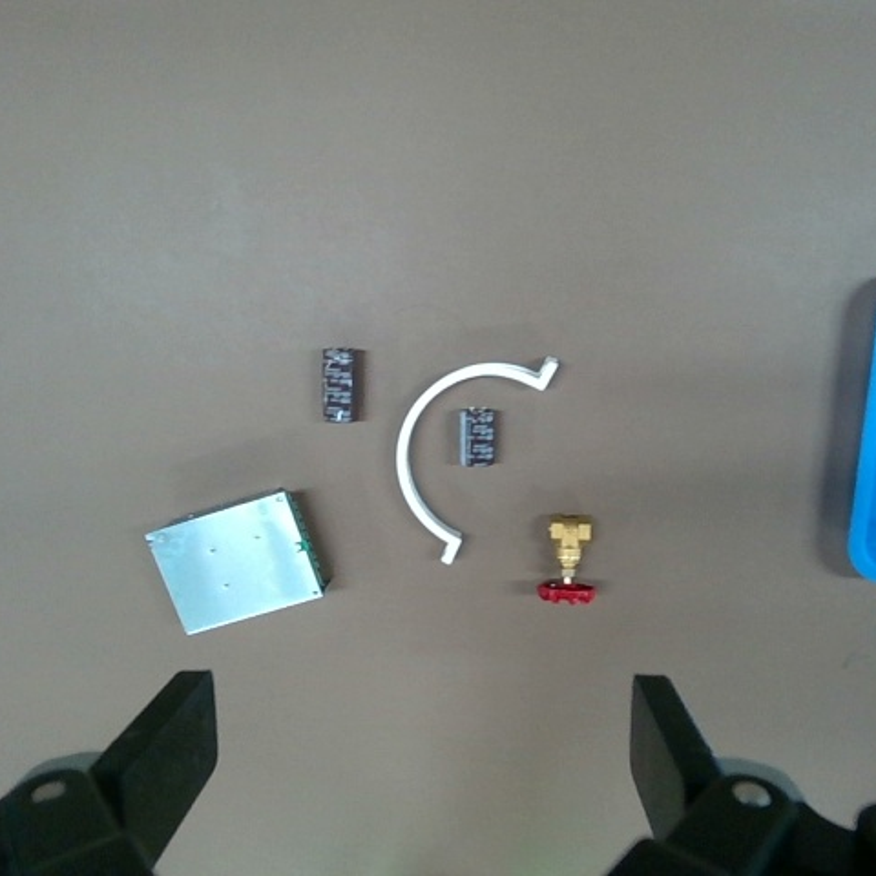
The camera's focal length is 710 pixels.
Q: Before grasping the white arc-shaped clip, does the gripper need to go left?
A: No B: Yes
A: A
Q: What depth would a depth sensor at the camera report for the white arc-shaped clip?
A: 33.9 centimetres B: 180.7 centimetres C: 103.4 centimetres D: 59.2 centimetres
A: D
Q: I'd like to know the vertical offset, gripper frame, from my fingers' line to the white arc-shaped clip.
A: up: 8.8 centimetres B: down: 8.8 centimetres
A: A
